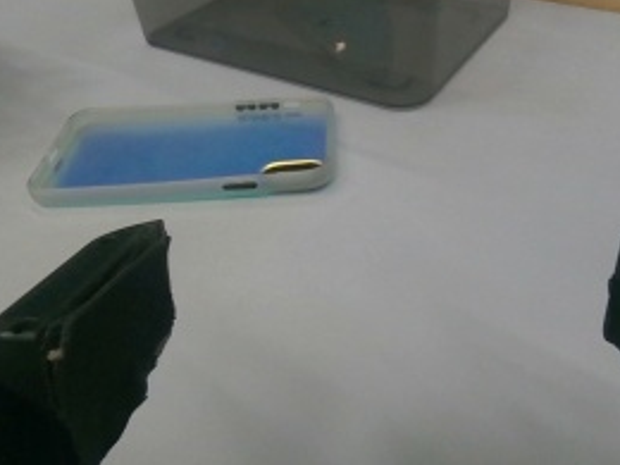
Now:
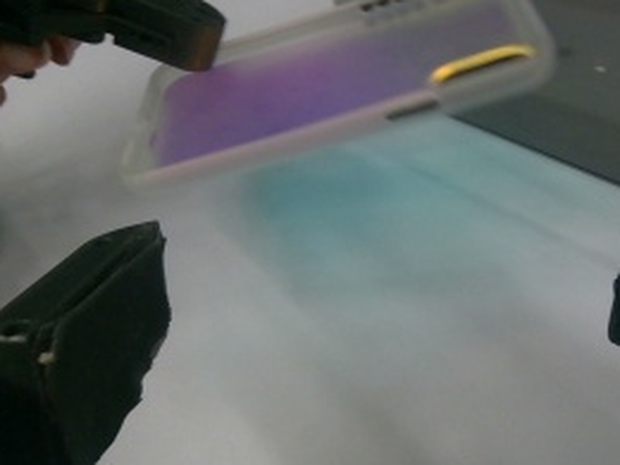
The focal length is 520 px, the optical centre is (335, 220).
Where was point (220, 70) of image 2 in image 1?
moved
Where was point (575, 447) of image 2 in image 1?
[303, 255]
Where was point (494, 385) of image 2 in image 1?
[245, 227]
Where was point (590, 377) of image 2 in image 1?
[319, 213]
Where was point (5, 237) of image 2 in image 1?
out of view
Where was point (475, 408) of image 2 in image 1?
[227, 244]
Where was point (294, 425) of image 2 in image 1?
hidden
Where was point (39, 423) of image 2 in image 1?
on the gripper
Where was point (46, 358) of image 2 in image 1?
on the gripper
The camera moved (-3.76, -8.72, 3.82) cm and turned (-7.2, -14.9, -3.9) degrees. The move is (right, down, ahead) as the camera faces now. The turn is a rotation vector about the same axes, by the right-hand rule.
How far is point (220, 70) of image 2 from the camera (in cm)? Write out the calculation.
Match in image 1: it moved, so can't triangulate
Estimated depth ≈ 21.5 cm
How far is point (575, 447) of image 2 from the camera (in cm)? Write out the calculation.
Match in image 1: (303, 255)
Lens distortion: small
Without the rotation = (303, 255) rotated by (7.2, 14.9, 3.9) degrees = (440, 192)
Parallax in y = 192 − 447 = -255 px
Pixels from centre = 192 − 220 = -28 px
Depth = (focal length × move down − pixels from centre × move ahead) ÷ parallax = (520 × (-8.72) − (-28) × 3.82) ÷ (-255) = (-4534.4 − (-106.96)) ÷ (-255) = -4427.44 ÷ (-255) = 17.4 cm
